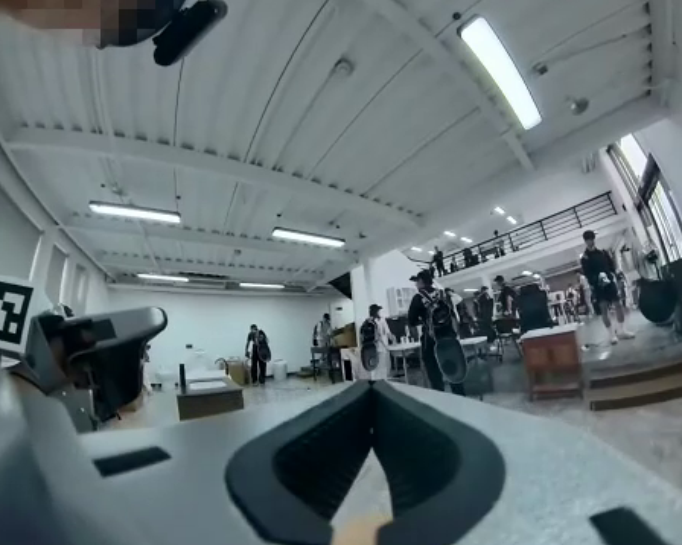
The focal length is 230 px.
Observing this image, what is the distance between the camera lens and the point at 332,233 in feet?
13.542

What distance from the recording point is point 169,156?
1.804 meters

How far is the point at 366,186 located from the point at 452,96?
149.6 centimetres

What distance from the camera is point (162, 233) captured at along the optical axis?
3200 millimetres

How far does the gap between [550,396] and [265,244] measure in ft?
15.696

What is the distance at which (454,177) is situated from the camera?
103.71 inches

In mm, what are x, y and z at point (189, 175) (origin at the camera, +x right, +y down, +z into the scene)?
(-1761, -1084, 2303)

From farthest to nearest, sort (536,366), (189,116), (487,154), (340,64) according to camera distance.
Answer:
(487,154) > (536,366) > (189,116) > (340,64)

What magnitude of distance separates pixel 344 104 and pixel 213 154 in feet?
4.601

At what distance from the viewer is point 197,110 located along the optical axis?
154.1cm

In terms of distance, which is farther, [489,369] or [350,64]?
[489,369]

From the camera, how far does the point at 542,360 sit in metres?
1.775

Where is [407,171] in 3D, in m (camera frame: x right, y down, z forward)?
(0.781, -1.231, 2.532)

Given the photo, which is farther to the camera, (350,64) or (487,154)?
(487,154)

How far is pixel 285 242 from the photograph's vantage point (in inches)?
170.42

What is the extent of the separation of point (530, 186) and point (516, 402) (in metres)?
2.684

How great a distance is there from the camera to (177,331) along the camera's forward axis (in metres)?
4.898

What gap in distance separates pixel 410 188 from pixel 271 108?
1.964 meters

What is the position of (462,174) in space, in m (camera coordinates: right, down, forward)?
(1.548, -1.287, 2.556)

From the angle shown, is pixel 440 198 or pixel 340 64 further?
pixel 440 198

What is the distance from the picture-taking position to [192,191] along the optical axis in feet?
8.444

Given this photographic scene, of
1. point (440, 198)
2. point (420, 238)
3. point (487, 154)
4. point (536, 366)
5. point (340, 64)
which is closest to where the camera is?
point (340, 64)

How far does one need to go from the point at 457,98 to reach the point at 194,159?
2.503 metres
